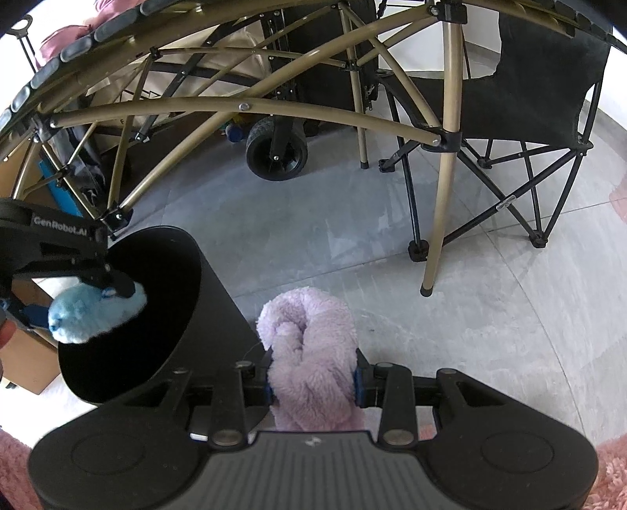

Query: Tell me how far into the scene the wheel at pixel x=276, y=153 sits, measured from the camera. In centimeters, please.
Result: 70.2 cm
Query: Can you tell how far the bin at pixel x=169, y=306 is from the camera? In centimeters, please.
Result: 40.3 cm
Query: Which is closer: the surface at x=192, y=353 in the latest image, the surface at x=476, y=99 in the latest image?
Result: the surface at x=192, y=353 in the latest image
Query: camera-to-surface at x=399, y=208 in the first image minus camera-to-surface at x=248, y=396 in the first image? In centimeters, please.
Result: 55.9 cm
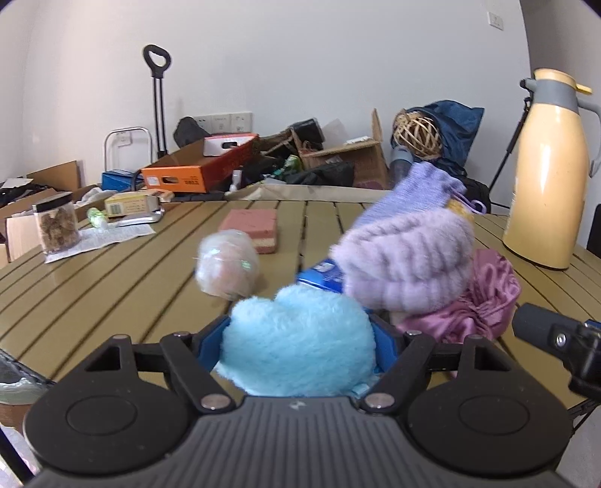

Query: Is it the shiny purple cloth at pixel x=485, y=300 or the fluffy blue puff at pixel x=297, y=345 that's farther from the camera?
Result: the shiny purple cloth
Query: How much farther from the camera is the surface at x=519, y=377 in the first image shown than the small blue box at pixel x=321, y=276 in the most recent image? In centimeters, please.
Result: 14.8 cm
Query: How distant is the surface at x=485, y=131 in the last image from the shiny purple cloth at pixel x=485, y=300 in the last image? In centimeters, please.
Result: 126.2 cm
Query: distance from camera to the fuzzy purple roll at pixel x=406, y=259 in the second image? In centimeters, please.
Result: 16.1 cm
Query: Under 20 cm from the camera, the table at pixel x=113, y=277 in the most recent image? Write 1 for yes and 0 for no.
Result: 0
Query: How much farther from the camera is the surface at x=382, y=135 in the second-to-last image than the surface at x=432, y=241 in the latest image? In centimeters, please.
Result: 70.1 cm
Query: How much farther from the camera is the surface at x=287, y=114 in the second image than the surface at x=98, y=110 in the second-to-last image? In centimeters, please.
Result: 88.8 cm
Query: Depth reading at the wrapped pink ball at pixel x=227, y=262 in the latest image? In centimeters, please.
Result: 23.4 cm
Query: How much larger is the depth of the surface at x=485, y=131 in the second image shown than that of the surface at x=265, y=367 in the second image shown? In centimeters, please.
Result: 90.8 cm
